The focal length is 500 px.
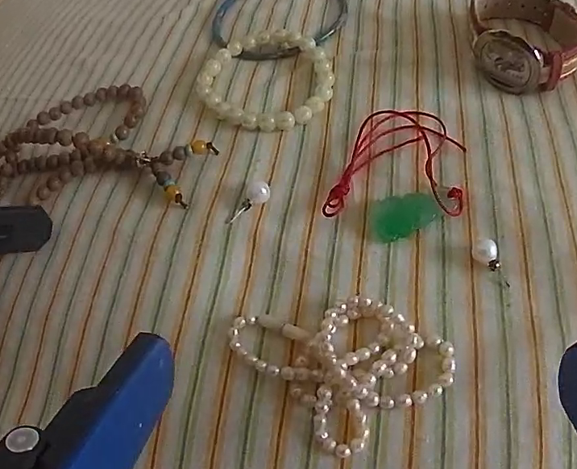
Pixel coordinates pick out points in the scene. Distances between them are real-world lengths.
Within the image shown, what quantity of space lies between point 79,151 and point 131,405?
5.86 inches

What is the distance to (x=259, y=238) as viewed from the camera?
0.569 ft

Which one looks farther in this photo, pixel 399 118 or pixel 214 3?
pixel 214 3

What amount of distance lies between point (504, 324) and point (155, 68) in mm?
197

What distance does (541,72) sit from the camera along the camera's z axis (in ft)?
0.58

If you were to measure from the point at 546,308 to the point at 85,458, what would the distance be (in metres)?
0.14

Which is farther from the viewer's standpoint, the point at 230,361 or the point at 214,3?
the point at 214,3

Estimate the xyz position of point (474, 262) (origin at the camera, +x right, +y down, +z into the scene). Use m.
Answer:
(0.061, 0.010, 0.155)

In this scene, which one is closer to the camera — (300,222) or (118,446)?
(118,446)

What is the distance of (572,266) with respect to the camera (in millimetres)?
146

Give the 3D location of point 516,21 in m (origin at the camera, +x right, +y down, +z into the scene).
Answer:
(0.112, -0.107, 0.213)

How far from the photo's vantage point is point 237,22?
242 mm

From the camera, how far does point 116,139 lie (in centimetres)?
20.9

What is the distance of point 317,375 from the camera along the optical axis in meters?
0.14

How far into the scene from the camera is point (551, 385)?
128 millimetres

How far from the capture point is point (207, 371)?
0.495ft
